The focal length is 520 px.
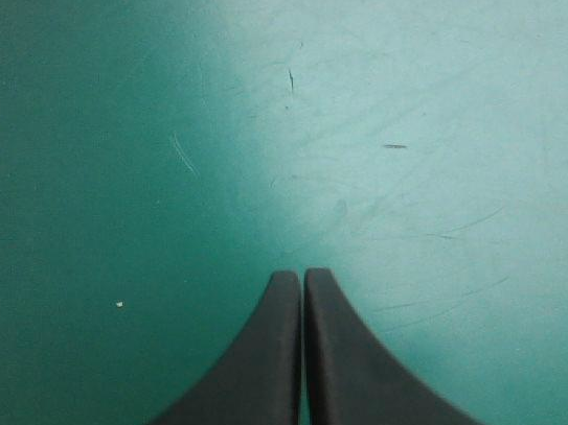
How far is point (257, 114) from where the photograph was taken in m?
0.21

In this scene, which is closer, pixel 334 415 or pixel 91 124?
pixel 334 415

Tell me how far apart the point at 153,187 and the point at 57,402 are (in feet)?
0.29

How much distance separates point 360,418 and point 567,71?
7.59 inches

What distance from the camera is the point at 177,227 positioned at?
8.23 inches

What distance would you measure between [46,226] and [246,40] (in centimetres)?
11.1

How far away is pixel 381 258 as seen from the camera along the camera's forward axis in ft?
0.67

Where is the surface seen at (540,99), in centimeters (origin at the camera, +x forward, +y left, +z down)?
(20.4, -10.3, -4.5)

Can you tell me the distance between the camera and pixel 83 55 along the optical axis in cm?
21.8

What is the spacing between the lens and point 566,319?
0.20 metres

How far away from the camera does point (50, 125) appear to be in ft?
0.71

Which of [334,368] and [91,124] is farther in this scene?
[91,124]

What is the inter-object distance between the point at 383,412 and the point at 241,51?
17.7cm

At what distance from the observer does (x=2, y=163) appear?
0.22 m

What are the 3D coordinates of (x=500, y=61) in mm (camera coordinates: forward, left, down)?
(207, -89, -62)

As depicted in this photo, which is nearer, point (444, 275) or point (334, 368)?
point (334, 368)

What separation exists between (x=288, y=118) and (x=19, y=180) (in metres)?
0.11

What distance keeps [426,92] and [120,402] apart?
17.0cm

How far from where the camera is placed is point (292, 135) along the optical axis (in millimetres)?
210

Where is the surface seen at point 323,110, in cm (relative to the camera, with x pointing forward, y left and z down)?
(21.0, -1.6, -4.2)

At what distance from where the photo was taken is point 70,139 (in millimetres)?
215
